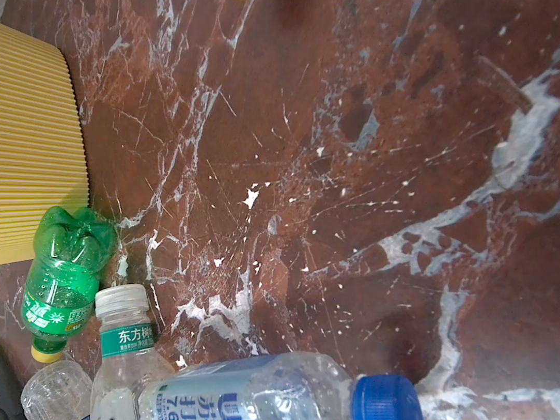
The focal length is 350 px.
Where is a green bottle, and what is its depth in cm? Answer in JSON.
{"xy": [75, 241], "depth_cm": 28.9}
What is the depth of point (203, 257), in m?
0.253
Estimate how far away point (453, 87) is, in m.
0.148
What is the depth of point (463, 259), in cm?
15.1
